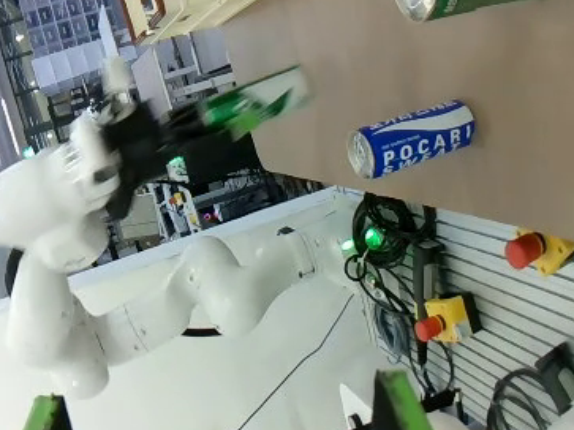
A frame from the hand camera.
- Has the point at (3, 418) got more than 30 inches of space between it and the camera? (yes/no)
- yes
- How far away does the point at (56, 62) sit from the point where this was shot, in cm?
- ~481 centimeters
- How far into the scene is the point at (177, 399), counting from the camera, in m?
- ~1.55 meters
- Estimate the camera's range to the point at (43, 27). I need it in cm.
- ~480 centimeters
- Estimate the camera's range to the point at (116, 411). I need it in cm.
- ~151 centimeters
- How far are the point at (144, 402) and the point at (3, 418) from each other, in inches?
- ~17 inches
